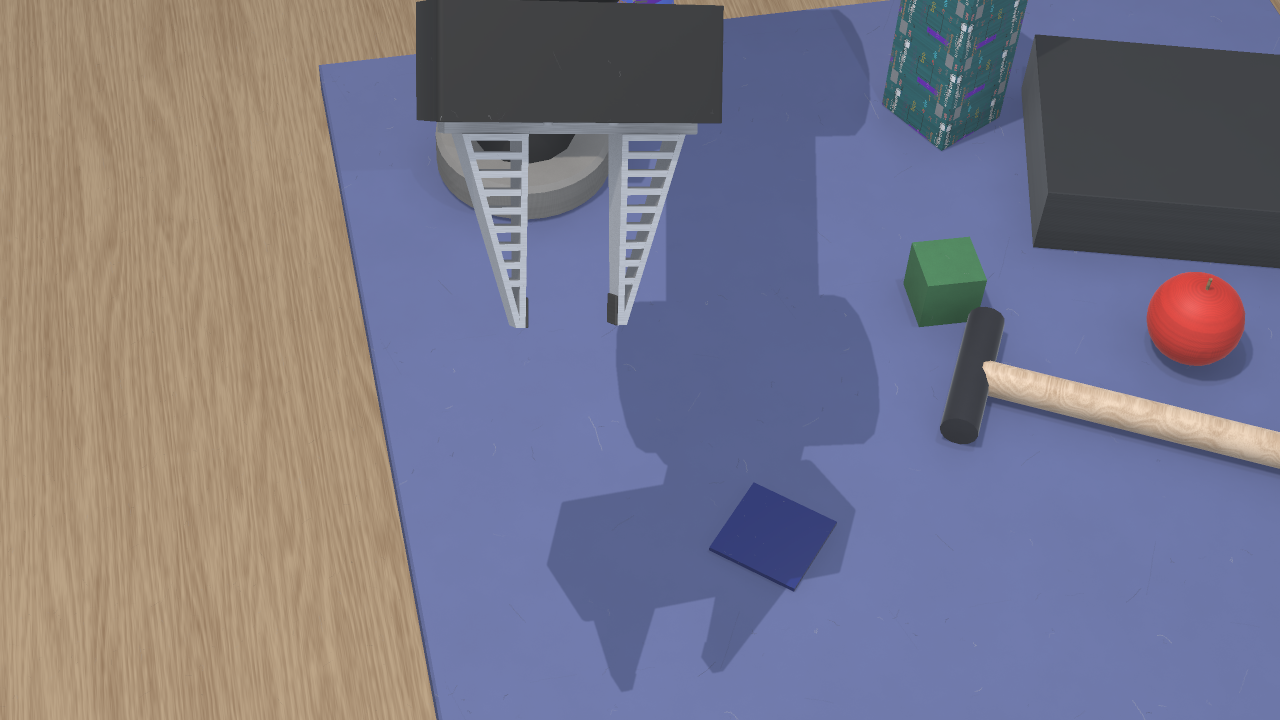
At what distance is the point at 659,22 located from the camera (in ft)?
3.265

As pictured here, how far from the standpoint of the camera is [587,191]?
1.518 meters

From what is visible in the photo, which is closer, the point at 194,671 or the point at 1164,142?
the point at 1164,142

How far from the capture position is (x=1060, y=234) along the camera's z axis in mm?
1506

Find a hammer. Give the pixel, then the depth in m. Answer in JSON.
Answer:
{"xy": [1082, 402], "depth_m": 1.391}

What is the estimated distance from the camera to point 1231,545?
52.87 inches

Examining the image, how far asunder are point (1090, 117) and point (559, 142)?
0.409m

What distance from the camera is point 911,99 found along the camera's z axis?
5.195 feet

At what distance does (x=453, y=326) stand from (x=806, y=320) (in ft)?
0.847

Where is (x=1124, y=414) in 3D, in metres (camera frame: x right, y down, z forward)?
(0.338, 0.038, 1.387)

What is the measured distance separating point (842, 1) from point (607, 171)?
1370 millimetres

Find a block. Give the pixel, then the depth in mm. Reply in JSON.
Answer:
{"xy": [944, 281], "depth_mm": 1431}

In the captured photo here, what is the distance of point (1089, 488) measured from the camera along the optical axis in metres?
1.369

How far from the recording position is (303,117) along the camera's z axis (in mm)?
2617

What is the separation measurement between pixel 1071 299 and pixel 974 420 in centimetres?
16.8

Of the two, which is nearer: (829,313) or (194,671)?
(829,313)

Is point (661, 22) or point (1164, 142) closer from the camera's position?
point (661, 22)

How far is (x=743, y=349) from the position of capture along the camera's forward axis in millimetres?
1439

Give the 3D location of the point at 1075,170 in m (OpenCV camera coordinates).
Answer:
(0.326, -0.142, 1.490)
